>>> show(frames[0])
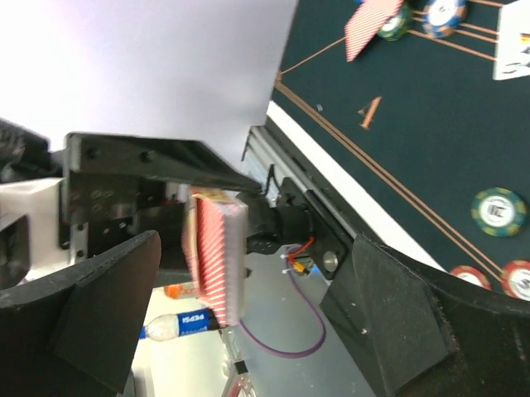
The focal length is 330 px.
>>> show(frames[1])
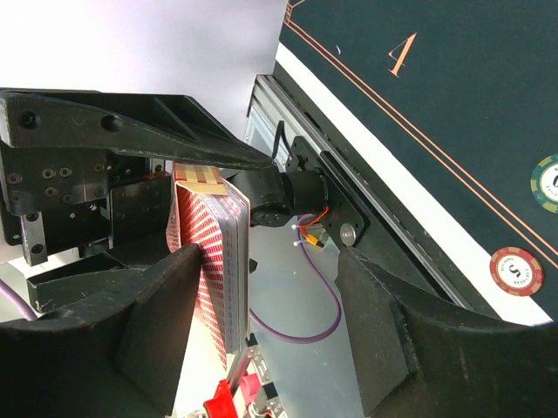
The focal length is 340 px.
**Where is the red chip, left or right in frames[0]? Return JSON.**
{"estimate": "right"}

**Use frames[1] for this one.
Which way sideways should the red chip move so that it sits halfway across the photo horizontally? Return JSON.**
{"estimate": "left"}

